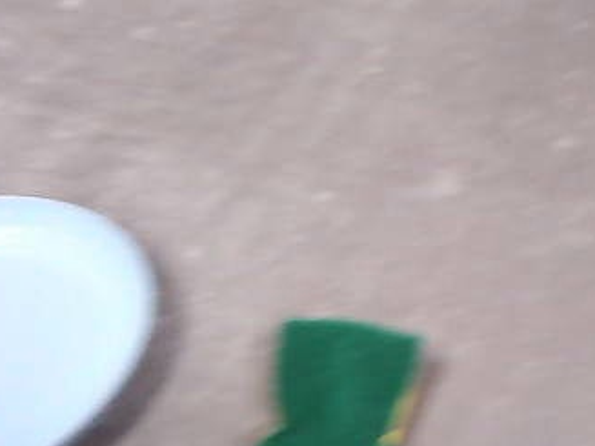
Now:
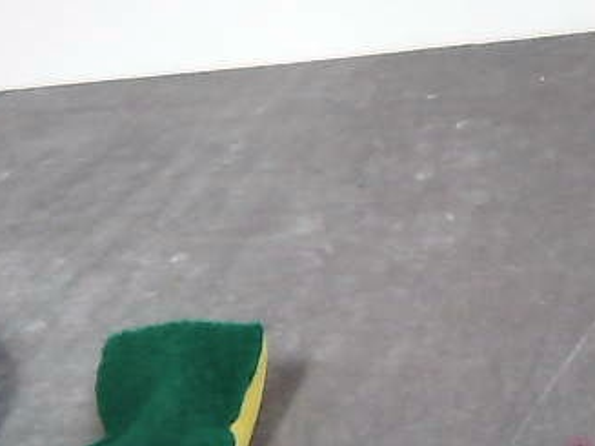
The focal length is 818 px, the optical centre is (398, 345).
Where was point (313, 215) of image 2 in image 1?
[456, 172]
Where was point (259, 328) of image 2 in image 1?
[421, 338]
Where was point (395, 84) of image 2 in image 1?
out of view
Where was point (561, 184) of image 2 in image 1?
out of view
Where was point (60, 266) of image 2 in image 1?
[212, 179]
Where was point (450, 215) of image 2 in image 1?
[588, 205]
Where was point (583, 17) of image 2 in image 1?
out of view
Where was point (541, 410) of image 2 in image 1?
out of view
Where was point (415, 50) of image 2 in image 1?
out of view
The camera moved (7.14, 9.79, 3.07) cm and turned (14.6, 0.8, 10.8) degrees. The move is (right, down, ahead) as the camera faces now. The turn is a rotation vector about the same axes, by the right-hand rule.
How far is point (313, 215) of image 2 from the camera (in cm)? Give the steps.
In image 1: (456, 172)
Lens distortion: small
Without the rotation = (456, 172) rotated by (-14.6, -0.8, -10.8) degrees = (430, 375)
Parallax in y = 375 - 215 = 160 px
Pixels from centre = 375 - 345 = 30 px
Depth = (focal length * move down - pixels from centre * move ahead) / parallax = (818 * 9.79 - 30 * 3.07) / 160 = (8008.22 - 92.1) / 160 = 7916.12 / 160 = 49.5 cm
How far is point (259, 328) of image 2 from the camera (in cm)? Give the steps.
In image 1: (421, 338)
Lens distortion: small
Without the rotation = (421, 338) rotated by (-14.6, -0.8, -10.8) degrees = (428, 546)
Parallax in y = 546 - 328 = 218 px
Pixels from centre = 546 - 345 = 201 px
Depth = (focal length * move down - pixels from centre * move ahead) / parallax = (818 * 9.79 - 201 * 3.07) / 218 = (8008.22 - 617.07) / 218 = 7391.15 / 218 = 33.9 cm
